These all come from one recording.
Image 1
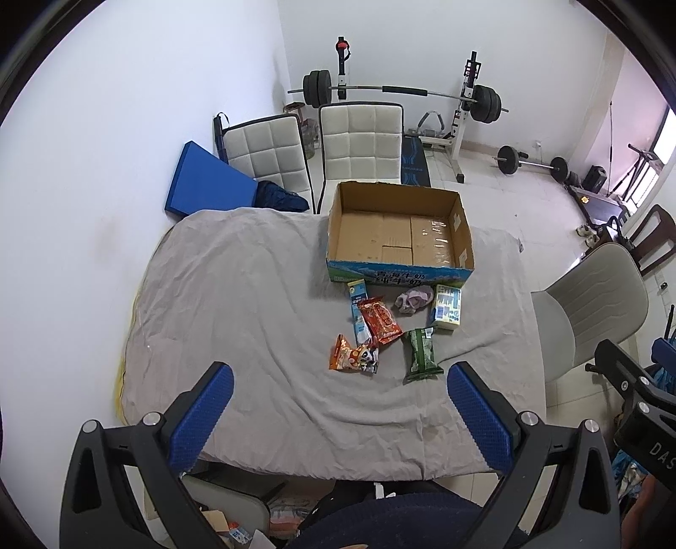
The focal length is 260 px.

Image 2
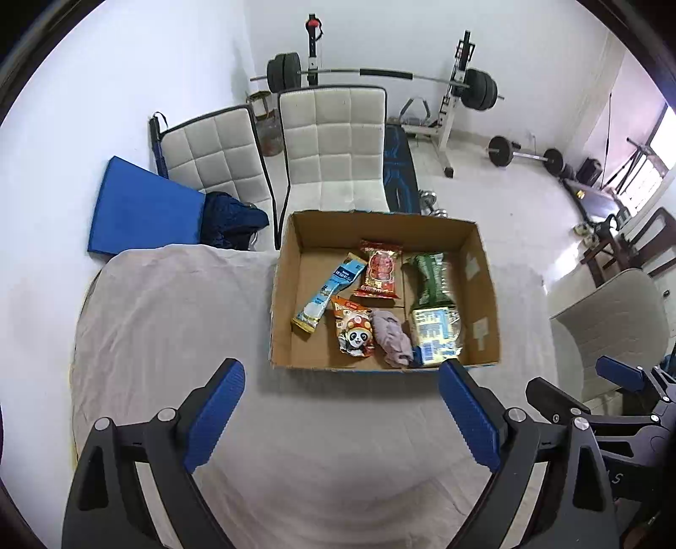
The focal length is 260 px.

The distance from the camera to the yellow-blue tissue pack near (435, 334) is 38.7cm.
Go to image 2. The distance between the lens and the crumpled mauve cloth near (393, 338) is 38.6cm.
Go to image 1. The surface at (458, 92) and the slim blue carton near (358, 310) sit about 208.6cm from each other.
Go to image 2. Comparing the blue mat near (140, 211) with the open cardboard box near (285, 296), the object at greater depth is the blue mat.
